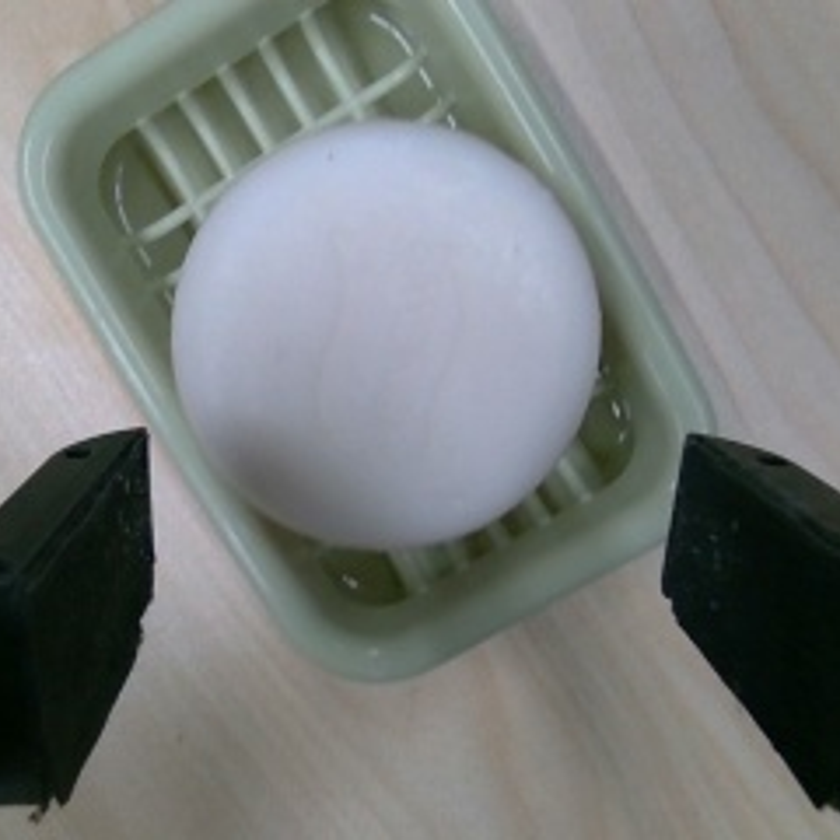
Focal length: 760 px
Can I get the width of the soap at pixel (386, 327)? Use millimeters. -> 63 mm
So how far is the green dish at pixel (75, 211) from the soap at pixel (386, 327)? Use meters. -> 0.062 m
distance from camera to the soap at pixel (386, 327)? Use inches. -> 4.2 in
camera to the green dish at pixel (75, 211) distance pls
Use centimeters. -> 13.1 cm
